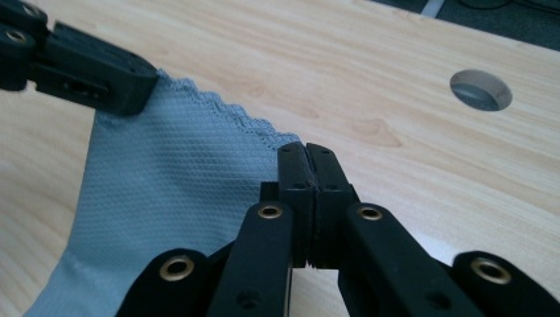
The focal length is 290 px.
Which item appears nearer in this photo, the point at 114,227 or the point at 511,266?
the point at 511,266

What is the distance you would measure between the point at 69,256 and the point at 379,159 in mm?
209

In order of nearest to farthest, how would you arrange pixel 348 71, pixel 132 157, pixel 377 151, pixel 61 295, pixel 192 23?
pixel 132 157 < pixel 61 295 < pixel 377 151 < pixel 348 71 < pixel 192 23

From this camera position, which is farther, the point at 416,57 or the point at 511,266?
the point at 416,57

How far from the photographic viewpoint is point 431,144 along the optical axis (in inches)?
8.58

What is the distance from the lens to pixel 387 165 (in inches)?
8.23

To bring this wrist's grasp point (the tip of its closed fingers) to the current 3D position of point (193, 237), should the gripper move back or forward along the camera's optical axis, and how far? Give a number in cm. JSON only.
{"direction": "forward", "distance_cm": 2.3}

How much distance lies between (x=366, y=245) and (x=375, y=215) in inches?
0.52

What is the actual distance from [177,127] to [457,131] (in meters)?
0.21

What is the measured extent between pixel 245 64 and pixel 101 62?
0.17 m

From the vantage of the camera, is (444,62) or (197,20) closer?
(444,62)

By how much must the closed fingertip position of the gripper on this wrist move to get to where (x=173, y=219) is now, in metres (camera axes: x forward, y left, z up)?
(0.022, 0.059, -0.022)

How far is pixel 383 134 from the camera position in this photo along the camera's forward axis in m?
0.22

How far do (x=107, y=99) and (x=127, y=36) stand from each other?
21.8cm

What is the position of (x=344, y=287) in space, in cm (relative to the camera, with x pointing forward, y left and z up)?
(7.7, -1.7, -3.5)

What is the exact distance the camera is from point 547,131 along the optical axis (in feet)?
0.73

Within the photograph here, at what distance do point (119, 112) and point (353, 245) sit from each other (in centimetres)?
10.4

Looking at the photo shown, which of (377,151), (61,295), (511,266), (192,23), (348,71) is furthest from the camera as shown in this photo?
(192,23)

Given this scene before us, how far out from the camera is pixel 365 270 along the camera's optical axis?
60 millimetres

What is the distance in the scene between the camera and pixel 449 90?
9.71 inches

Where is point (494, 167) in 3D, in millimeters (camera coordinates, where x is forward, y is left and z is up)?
(207, -156, -6)

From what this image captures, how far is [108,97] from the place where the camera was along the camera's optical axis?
0.396 ft

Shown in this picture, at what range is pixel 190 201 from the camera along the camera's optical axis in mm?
128

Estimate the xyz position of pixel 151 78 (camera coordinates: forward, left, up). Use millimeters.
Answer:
(121, 54, 34)

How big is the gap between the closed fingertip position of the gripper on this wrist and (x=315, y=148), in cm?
1.3

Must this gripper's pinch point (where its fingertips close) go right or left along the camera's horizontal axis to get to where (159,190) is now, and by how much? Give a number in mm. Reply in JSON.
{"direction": "left", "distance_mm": 64}

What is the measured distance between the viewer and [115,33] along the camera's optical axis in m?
0.30
